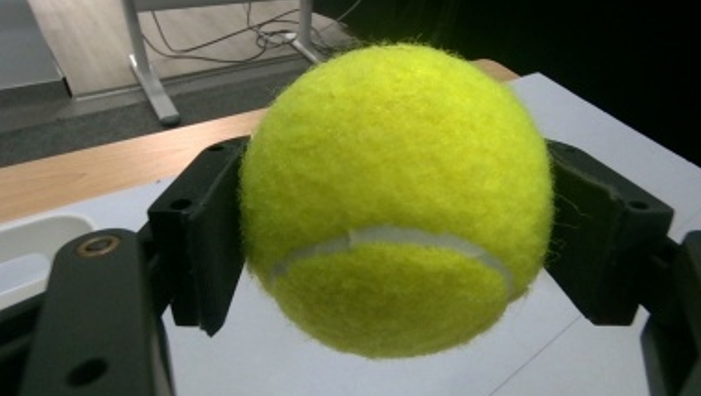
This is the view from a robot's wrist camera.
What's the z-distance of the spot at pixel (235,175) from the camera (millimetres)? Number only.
95
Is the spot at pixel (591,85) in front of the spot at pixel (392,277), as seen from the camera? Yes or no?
No.
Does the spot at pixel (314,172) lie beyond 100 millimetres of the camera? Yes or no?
No.
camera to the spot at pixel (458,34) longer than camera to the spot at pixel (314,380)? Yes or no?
Yes.
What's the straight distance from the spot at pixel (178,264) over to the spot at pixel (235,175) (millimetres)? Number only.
25
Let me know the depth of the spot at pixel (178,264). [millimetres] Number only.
78
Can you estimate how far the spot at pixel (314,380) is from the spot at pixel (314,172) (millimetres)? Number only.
223
